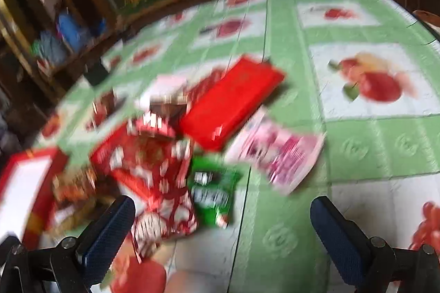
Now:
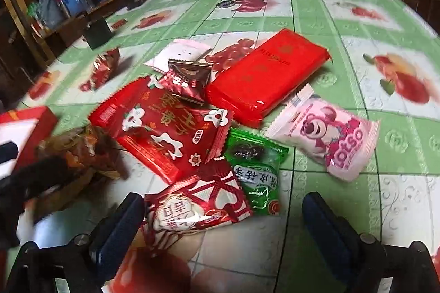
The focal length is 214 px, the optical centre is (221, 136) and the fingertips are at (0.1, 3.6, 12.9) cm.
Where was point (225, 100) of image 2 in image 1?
[192, 132]
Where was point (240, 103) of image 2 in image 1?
[202, 134]
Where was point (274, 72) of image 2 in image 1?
[231, 102]
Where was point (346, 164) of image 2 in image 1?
[288, 180]
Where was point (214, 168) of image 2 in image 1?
[175, 193]
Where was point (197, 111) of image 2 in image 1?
[166, 146]
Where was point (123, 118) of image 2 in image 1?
[110, 160]
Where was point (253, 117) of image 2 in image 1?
[213, 145]
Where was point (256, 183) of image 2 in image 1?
[208, 202]
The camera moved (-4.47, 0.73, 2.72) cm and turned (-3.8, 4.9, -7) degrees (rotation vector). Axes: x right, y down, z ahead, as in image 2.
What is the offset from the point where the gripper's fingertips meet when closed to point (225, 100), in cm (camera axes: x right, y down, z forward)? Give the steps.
Match in image 1: (192, 132)
Lens distortion: small
Without the rotation = (192, 132) rotated by (3.8, -4.9, 7) degrees = (175, 113)
Disparity in x = 175 - 225 = -50 px
Pixels from centre = 175 - 221 = -46 px
Depth = (focal length · move right - pixels from centre · move ahead) / disparity = (214 · (-4.47) - (-46) · 2.72) / (-50) = (-956.58 - (-125.12)) / (-50) = -831.46 / (-50) = 16.6 cm
Right of the camera = (x - centre x) · depth / focal length = (225 - 221) · 16.6 / 214 = 0.3 cm
Down from the camera = (y - centre y) · depth / focal length = (100 - 136) · 16.6 / 214 = -2.8 cm
From the fingertips = (right, down, depth) - fingertips = (0.3, -2.8, 16.6) - (0.1, 3.6, 12.9) = (0.2, -6.4, 3.7) cm
Would the fingertips close on that exact spot? no
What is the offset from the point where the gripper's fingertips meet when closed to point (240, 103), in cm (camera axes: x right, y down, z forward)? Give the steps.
Match in image 1: (202, 134)
Lens distortion: small
Without the rotation = (202, 134) rotated by (3.8, -4.9, 7) degrees = (185, 116)
Disparity in x = 185 - 240 = -55 px
Pixels from centre = 185 - 221 = -36 px
Depth = (focal length · move right - pixels from centre · move ahead) / disparity = (214 · (-4.47) - (-36) · 2.72) / (-55) = (-956.58 - (-97.92)) / (-55) = -858.66 / (-55) = 15.6 cm
Right of the camera = (x - centre x) · depth / focal length = (240 - 221) · 15.6 / 214 = 1.4 cm
Down from the camera = (y - centre y) · depth / focal length = (103 - 136) · 15.6 / 214 = -2.4 cm
From the fingertips = (right, down, depth) - fingertips = (1.4, -2.4, 15.6) - (0.1, 3.6, 12.9) = (1.3, -6.0, 2.7) cm
Would the fingertips close on that exact spot? no
